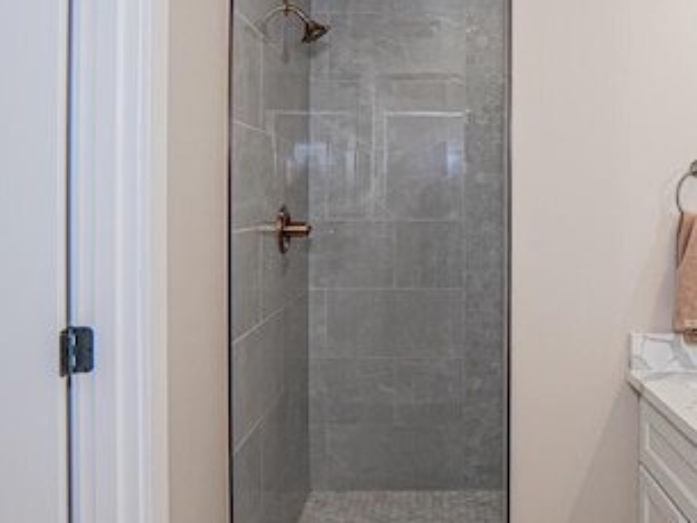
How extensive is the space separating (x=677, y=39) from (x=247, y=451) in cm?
181

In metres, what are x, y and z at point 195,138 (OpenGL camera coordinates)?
(-0.37, 0.31, -1.73)

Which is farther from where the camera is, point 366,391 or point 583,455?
point 366,391

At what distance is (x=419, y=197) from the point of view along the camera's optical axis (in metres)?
3.08

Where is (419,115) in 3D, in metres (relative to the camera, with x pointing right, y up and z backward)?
(0.34, 0.68, -3.04)

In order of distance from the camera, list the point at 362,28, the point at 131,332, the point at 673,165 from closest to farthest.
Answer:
the point at 131,332
the point at 673,165
the point at 362,28

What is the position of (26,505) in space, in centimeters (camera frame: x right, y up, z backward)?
(-58, -45, -144)

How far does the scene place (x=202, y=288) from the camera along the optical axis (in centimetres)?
181

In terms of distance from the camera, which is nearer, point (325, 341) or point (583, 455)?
point (583, 455)

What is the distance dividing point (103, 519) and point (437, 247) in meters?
1.95

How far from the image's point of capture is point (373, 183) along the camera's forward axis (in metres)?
3.11

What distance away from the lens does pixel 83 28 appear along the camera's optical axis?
4.51 ft

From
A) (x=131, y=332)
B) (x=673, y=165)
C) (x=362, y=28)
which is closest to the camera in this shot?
(x=131, y=332)

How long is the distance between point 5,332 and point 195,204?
0.51 m

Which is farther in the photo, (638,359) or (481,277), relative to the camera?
(481,277)

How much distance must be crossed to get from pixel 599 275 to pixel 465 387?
1.43 metres

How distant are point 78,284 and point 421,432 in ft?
6.95

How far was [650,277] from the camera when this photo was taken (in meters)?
1.82

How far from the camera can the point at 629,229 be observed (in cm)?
182

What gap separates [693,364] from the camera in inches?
71.0

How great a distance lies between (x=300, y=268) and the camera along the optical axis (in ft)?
9.95

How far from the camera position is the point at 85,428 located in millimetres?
1452

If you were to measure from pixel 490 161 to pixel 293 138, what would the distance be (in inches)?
35.5
